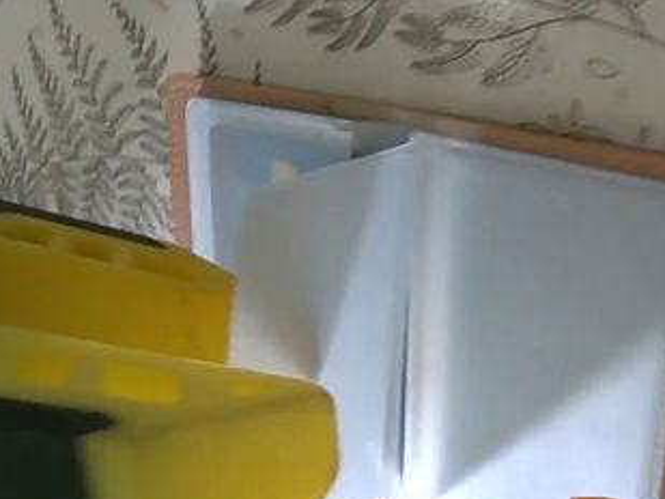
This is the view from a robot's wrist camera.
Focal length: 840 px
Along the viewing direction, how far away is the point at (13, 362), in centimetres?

Approximately 10.7 cm.

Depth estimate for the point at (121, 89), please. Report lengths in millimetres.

Somewhere near 257 mm.

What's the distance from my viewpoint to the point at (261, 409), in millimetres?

Roughly 111 mm.

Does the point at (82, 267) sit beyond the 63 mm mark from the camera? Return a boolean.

true

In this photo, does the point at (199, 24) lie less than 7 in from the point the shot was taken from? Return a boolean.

false

